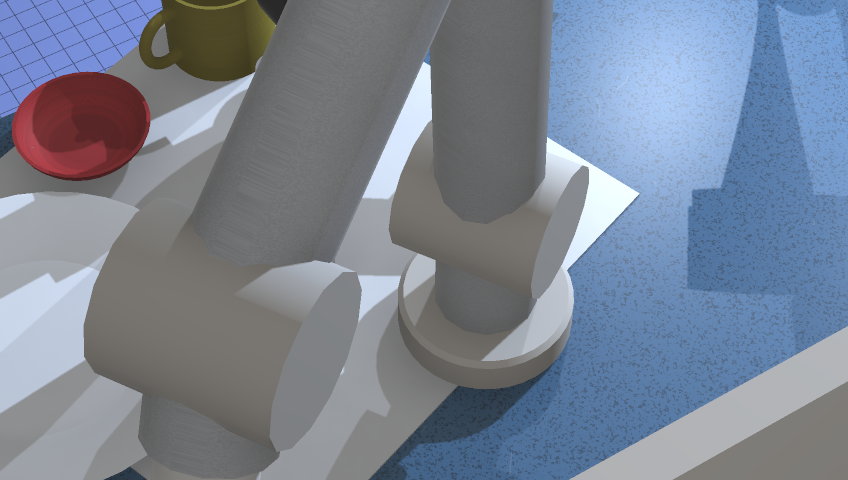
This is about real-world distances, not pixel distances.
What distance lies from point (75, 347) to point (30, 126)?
0.693 ft

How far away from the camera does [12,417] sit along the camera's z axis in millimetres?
1400

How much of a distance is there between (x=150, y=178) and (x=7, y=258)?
0.130 metres

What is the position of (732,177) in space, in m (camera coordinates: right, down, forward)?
(0.243, -0.049, 1.538)

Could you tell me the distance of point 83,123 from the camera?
1.563 meters

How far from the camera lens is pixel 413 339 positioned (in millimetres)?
1412

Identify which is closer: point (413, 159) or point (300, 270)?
point (300, 270)

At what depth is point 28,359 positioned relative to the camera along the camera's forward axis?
1.429m

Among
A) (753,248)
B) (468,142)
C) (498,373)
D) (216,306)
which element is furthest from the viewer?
(753,248)

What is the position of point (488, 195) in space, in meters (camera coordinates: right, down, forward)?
(0.042, -0.029, 1.269)

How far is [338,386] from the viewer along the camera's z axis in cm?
142.0

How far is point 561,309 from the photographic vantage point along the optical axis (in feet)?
4.653

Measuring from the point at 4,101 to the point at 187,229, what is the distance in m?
1.683

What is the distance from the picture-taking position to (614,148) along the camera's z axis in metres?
1.556

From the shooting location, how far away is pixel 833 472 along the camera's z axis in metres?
0.815

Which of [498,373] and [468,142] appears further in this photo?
[498,373]

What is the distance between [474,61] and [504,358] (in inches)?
11.95
